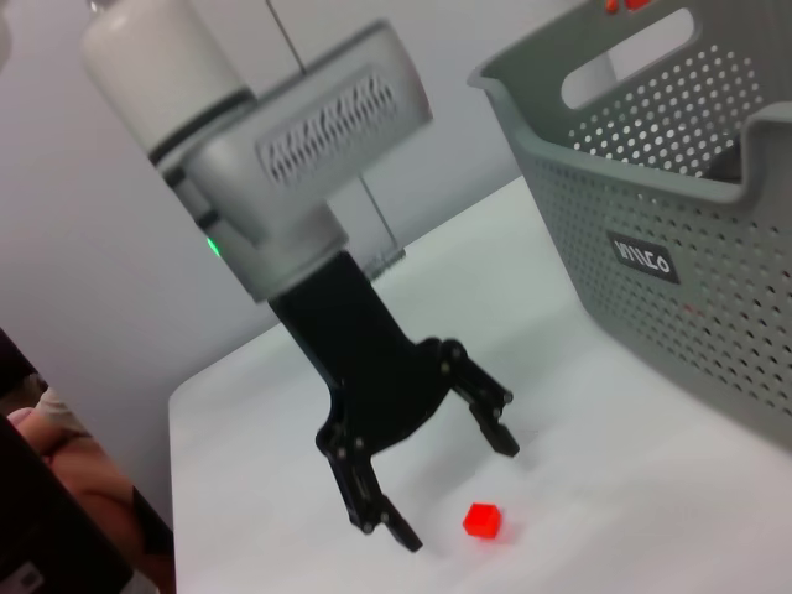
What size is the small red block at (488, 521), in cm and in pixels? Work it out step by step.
Actual size ≈ 1.9 cm
Edge pixels: (467, 516), (501, 525)
Apparent size = √((501 − 467)² + (525 − 516)²) = 35 px
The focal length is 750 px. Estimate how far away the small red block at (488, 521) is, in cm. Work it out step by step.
Distance from the camera = focal length × actual size / apparent size = 750 × 1.9 / 35 = 40.7 cm
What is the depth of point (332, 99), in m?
0.312
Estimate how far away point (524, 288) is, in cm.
62.9
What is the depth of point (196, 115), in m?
0.322
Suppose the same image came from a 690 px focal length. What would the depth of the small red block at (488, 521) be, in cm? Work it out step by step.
Distance from the camera = focal length × actual size / apparent size = 690 × 1.9 / 35 = 37.5 cm
